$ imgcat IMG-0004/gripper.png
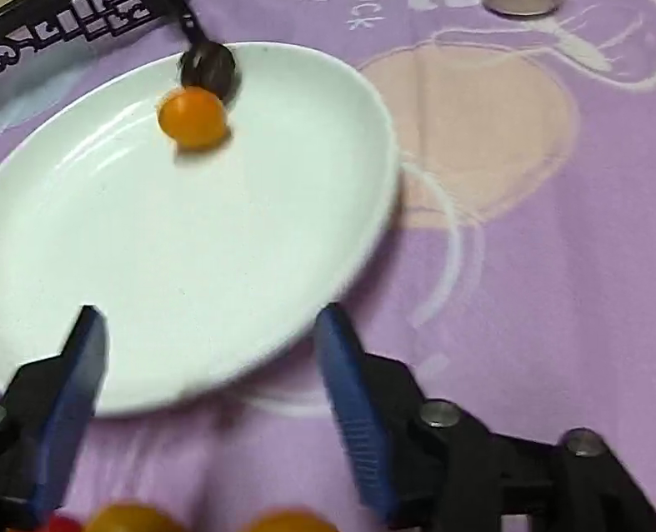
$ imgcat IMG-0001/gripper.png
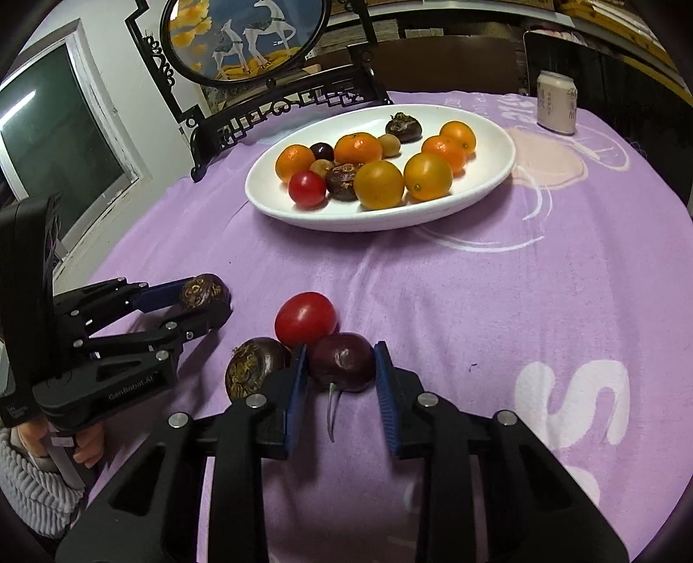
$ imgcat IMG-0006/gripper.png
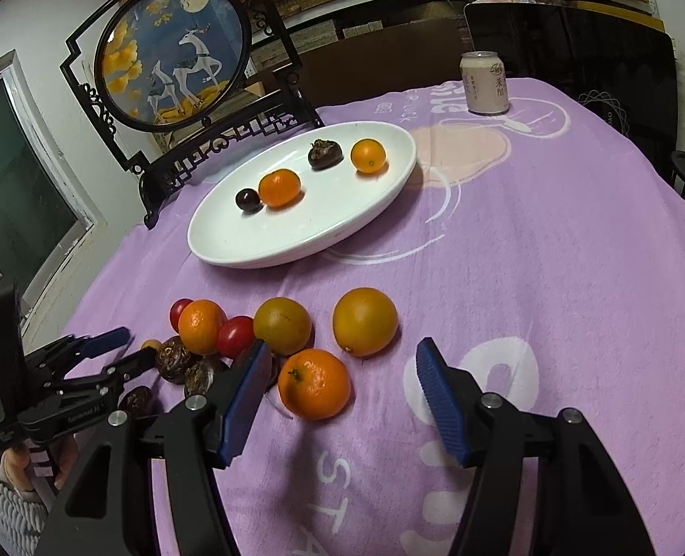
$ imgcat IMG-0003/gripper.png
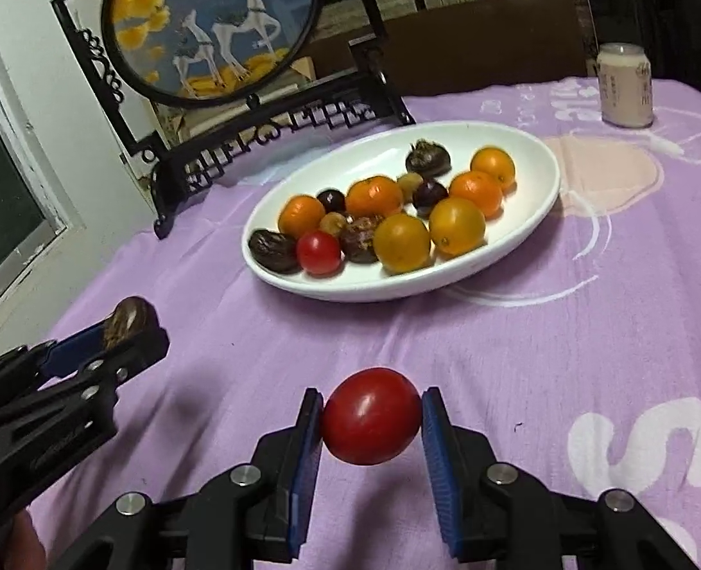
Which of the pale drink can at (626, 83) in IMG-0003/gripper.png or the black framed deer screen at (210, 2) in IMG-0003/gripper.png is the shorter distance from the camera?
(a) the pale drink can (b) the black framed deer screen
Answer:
a
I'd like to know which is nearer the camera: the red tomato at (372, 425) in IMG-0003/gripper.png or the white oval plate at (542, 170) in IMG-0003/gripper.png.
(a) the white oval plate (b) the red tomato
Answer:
b
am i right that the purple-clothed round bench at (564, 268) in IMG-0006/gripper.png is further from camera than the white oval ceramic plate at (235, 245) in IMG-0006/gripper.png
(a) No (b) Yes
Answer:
a
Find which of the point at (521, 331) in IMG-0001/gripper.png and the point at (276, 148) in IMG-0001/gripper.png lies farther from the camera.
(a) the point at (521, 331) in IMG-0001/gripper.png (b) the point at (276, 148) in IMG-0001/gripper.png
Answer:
b
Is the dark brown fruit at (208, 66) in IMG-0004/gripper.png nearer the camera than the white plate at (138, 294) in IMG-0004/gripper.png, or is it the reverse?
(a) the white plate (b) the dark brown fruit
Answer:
a
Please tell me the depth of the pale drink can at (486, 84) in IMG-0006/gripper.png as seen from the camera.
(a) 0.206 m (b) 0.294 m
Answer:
b
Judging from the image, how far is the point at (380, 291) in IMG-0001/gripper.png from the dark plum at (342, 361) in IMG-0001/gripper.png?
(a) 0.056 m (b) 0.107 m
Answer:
a
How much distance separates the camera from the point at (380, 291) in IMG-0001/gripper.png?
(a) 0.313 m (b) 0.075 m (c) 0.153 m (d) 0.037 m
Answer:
c
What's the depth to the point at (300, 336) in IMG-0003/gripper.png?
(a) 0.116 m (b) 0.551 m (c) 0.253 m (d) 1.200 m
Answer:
c
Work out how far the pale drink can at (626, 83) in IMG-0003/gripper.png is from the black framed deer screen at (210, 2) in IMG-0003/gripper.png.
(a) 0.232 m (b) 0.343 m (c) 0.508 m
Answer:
c
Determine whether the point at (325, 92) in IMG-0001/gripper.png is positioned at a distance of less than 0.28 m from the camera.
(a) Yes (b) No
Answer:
b
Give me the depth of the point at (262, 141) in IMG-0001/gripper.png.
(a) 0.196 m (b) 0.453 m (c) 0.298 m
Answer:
b
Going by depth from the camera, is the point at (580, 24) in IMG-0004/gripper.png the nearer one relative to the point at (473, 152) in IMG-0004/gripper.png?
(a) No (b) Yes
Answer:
a
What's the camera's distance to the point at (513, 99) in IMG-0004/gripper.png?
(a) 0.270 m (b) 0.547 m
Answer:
a
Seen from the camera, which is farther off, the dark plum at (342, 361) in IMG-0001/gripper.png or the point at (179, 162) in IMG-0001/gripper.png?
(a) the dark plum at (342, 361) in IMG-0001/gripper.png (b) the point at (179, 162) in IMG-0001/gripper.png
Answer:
b
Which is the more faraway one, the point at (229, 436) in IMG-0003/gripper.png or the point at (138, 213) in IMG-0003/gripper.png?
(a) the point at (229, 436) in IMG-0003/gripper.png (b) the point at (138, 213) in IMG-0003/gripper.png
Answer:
b
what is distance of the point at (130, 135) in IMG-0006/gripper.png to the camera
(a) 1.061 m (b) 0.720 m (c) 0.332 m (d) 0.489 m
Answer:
a
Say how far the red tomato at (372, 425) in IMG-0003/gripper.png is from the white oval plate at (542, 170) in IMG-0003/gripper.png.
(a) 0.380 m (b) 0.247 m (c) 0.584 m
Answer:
b
